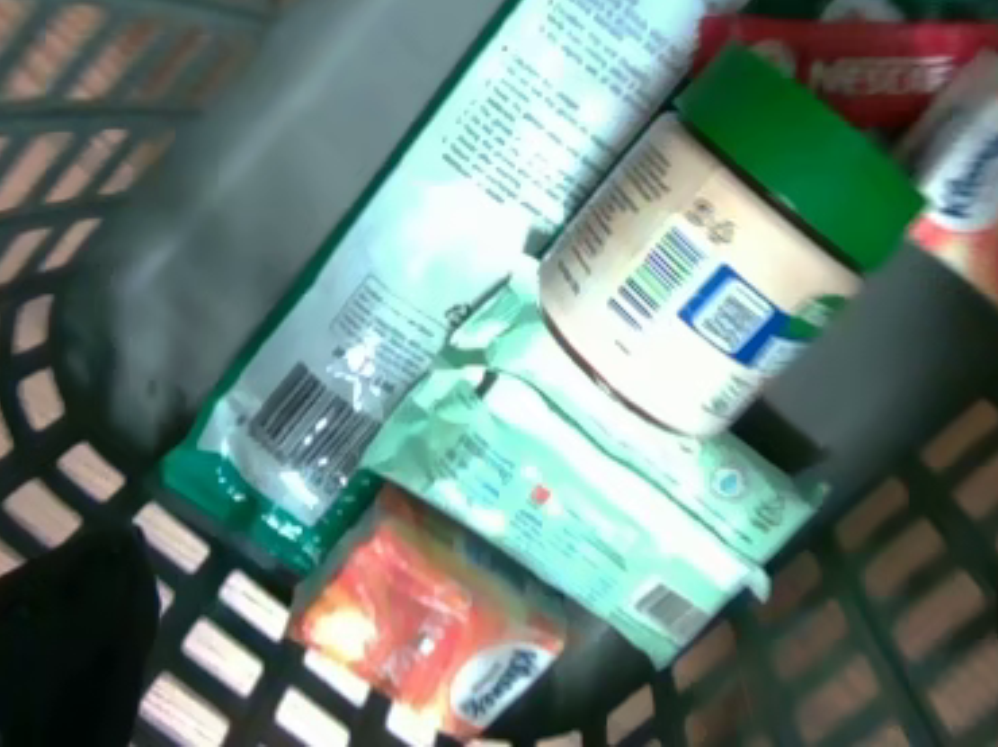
**Would the gripper fingertips undershoot the green lid given a forward move of 200 mm?
A. Yes
B. No**
B

**Relative to the green lid, is the gripper positioned on the left or the right in this image?
A. right
B. left**
B

